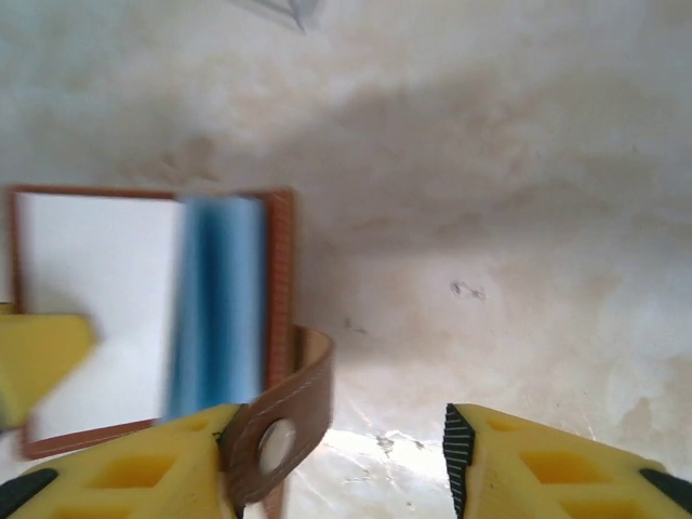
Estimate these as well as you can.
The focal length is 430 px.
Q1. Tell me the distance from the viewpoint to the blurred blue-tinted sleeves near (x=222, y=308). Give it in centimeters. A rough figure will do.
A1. 13 cm

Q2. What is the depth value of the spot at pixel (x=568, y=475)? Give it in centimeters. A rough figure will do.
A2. 7 cm

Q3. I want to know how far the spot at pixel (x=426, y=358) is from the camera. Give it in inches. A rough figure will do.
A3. 7 in

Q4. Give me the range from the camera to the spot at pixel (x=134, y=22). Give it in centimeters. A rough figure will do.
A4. 25 cm

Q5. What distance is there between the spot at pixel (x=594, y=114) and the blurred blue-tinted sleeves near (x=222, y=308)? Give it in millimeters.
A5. 147 mm

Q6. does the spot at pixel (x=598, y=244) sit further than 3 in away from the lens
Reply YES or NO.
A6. YES

